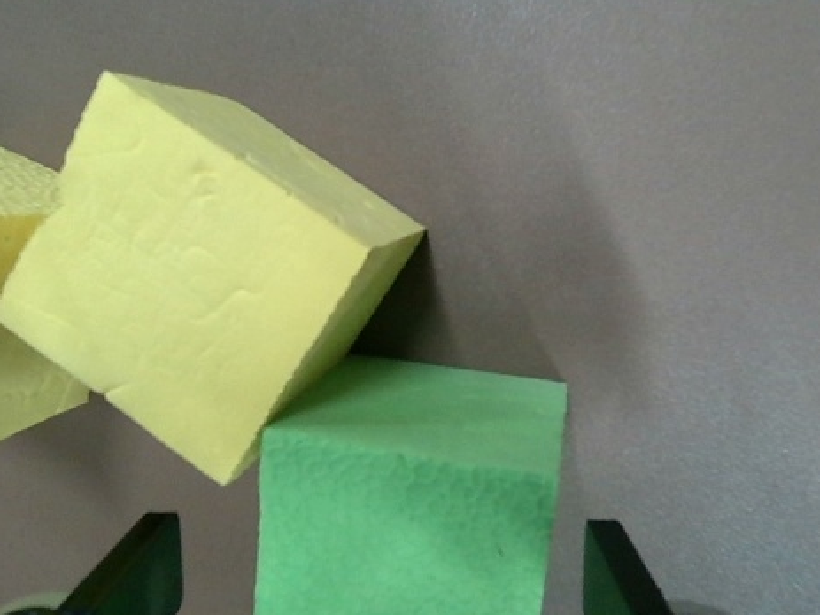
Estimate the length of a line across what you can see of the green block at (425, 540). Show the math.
Actual span ≈ 5.8 cm
Edges: (260, 521), (547, 555)
Span in the image = √((547 − 260)² + (555 − 521)²) = 289 px
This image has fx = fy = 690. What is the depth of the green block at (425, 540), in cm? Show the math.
Depth = focal length × actual span / span in the image = 690 × 5.8 / 289 = 13.8 cm
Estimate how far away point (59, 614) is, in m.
0.11
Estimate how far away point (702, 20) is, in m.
0.17
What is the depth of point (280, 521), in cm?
14.0
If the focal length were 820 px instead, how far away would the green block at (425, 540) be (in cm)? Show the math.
Depth = focal length × actual span / span in the image = 820 × 5.8 / 289 = 16.5 cm
